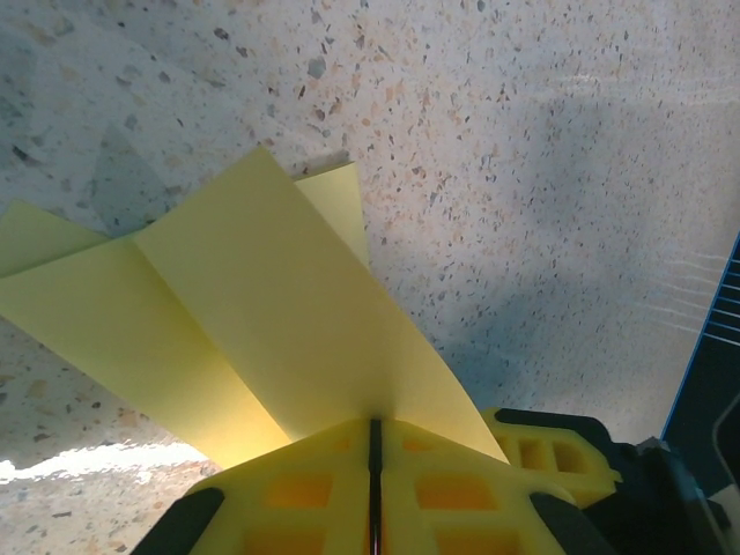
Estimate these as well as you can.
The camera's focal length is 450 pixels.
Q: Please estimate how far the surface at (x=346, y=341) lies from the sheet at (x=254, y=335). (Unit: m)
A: 0.017 metres
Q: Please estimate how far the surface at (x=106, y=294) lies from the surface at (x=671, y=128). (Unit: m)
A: 0.319 metres
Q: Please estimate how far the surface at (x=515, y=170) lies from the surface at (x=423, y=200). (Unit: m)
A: 0.051 metres
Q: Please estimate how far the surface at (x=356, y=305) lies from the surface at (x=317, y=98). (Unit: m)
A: 0.050 metres
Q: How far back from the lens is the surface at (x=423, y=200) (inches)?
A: 5.4 inches
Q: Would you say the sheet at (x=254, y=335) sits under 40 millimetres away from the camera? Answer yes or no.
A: No
